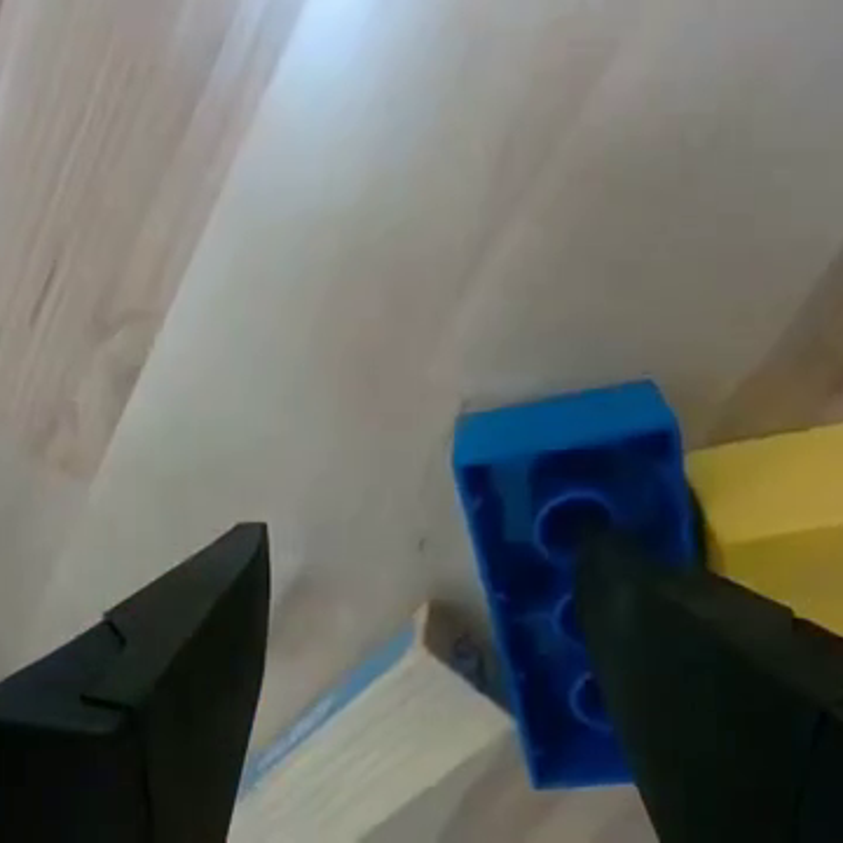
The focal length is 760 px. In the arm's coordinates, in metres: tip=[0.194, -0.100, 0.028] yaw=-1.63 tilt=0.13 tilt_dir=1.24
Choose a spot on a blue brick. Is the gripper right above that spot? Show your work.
Blue brick: pixel (567, 460)
Where the gripper would land: (426, 477)
Offset right in the picture ≈ 0.020 m
Offset up in the picture ≈ 0.013 m
Picture right, in the arm's axes = (cos(yaw), sin(yaw)) = (cos(-1.63), sin(-1.63)) = (-0.059, -0.998)
Picture up, in the arm's axes = (-sin(yaw), cos(yaw)) = (0.998, -0.059)
Move = offset right × picture right + offset up × picture up = 0.020 × (-0.059, -0.998) + 0.013 × (0.998, -0.059) = (0.012, -0.021) m
New position = tip + move = (0.194, -0.100) + (0.012, -0.021) = (0.206, -0.121) m
Distance to move = √(0.012² + (-0.021)²) = 0.024 m
Lined up (within 0.02 m)? 0.024 ≥ 0.02, so no
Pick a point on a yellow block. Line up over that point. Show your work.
Yellow block: pixel (834, 518)
Where the gripper would land: (426, 477)
Offset right in the picture ≈ 0.053 m
Offset up in the picture ≈ 0.010 m (measured parallel to the ground, though from here the point appears below the landing spot)
Picture right, in the arm's axes = (cos(yaw), sin(yaw)) = (cos(-1.63), sin(-1.63)) = (-0.059, -0.998)
Picture up, in the arm's axes = (-sin(yaw), cos(yaw)) = (0.998, -0.059)
Move = offset right × picture right + offset up × picture up = 0.053 × (-0.059, -0.998) + 0.010 × (0.998, -0.059) = (0.007, -0.053) m
New position = tip + move = (0.194, -0.100) + (0.007, -0.053) = (0.201, -0.153) m
Distance to move = √(0.007² + (-0.053)²) = 0.053 m
Lined up before moving (within 0.02 m)? 0.053 ≥ 0.02, so no
